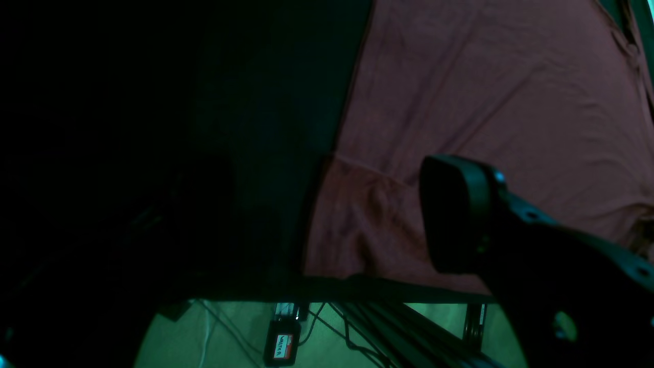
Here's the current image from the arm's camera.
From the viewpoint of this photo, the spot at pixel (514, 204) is 71 millimetres away.
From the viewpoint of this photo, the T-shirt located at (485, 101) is 278 millimetres away.
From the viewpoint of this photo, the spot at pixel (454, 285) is 255 millimetres away.
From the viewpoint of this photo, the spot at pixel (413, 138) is 235 millimetres away.
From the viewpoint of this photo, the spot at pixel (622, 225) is 408 millimetres away.
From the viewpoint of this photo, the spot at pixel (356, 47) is 211 millimetres away.
